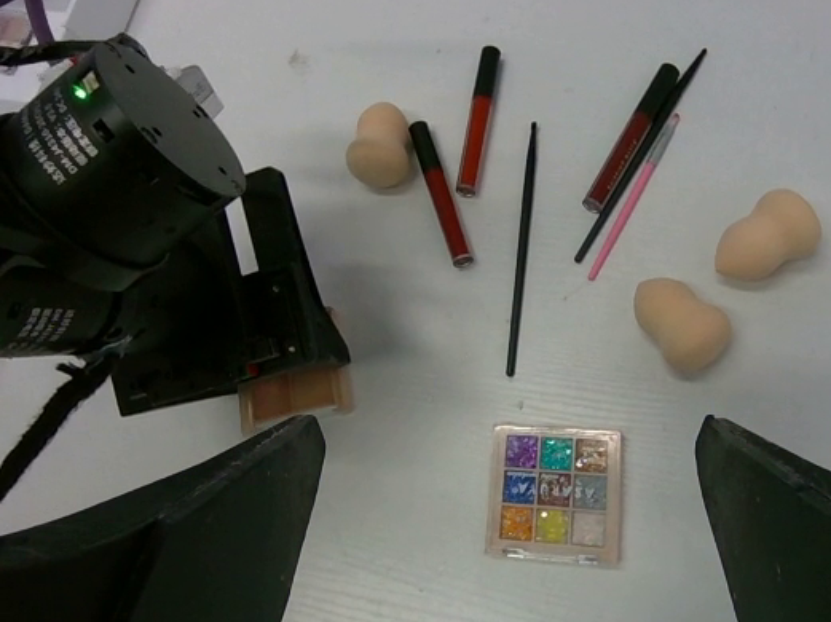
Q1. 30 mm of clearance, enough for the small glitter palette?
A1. No.

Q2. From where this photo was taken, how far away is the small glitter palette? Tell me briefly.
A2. 336 mm or so.

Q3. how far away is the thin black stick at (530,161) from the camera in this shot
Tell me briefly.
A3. 391 mm or so.

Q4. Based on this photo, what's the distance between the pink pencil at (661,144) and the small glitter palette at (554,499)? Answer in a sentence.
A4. The distance is about 219 mm.

